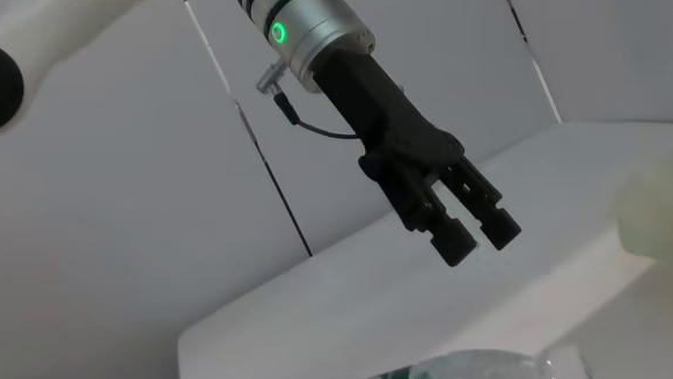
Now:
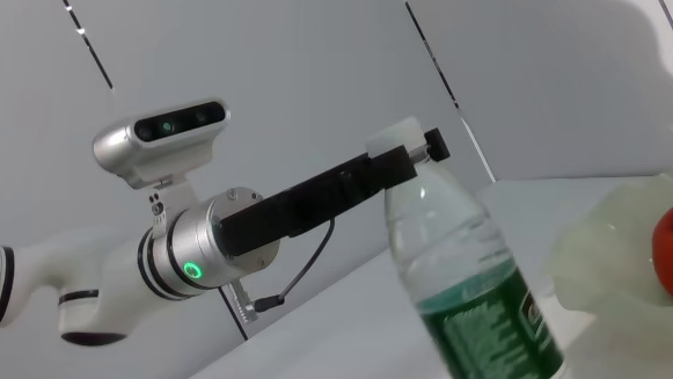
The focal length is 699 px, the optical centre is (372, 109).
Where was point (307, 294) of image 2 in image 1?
[369, 219]
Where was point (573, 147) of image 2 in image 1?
[646, 92]
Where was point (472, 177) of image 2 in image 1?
[537, 116]
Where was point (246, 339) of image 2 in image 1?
[310, 254]
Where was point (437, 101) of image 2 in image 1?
[507, 37]
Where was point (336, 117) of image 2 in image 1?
[405, 50]
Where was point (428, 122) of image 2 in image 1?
[496, 58]
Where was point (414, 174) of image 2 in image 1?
moved
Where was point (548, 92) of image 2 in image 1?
[624, 34]
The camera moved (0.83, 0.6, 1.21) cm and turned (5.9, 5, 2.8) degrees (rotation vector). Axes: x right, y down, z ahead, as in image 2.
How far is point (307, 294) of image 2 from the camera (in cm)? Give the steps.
In image 1: (369, 219)
Lens distortion: small
Corrected for the turn = (369, 219) rotated by (-5.9, -5, -2.8) degrees = (314, 296)
Parallax in x = 314 − 307 = 7 px, too small to triangulate
Estimated depth ≈ 91.2 cm
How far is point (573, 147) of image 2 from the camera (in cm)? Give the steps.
In image 1: (646, 92)
Lens distortion: small
Corrected for the turn = (646, 92) rotated by (-5.9, -5, -2.8) degrees = (579, 152)
Parallax in x = 579 − 573 = 6 px, too small to triangulate
Estimated depth ≈ 83.4 cm
